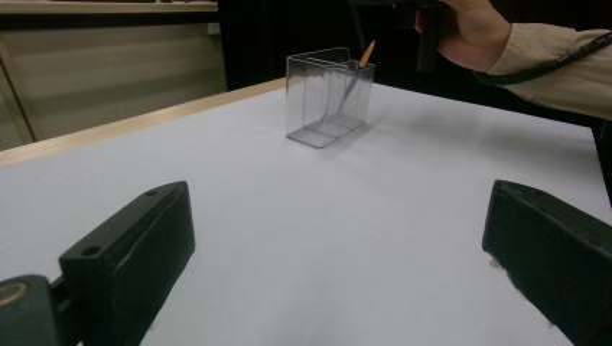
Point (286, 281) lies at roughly 0.210 m from the camera.
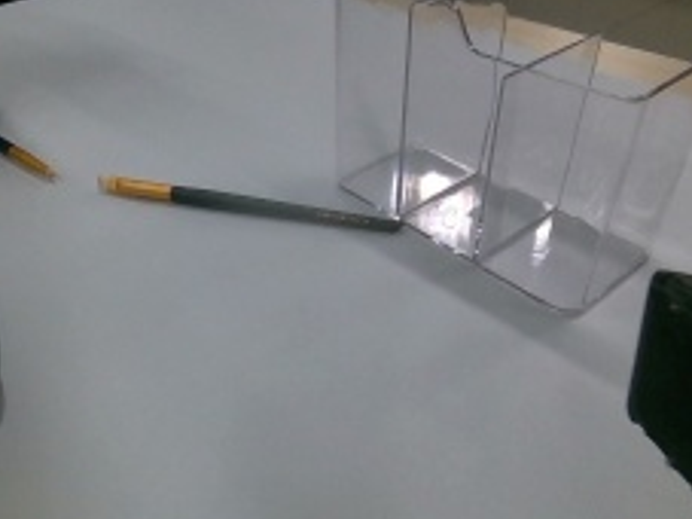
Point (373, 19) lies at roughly 0.254 m from the camera.
